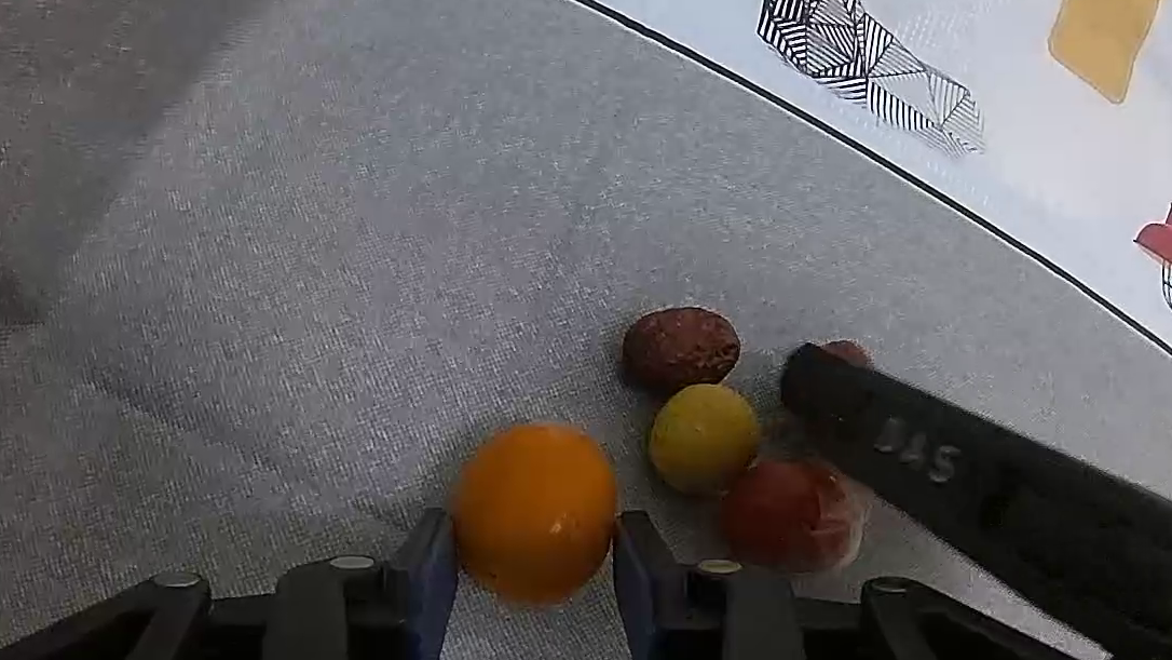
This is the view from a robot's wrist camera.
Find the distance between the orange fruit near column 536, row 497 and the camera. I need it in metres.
Approx. 0.140 metres.
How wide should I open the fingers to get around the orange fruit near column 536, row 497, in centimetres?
Approx. 2.9 centimetres.
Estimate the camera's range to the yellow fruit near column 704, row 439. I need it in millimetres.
Approx. 189 millimetres.
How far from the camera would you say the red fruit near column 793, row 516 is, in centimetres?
Approx. 18.1 centimetres.
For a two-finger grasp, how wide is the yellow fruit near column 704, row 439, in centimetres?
Approx. 2.8 centimetres.
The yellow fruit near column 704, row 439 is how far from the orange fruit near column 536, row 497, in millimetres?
Approx. 63 millimetres.
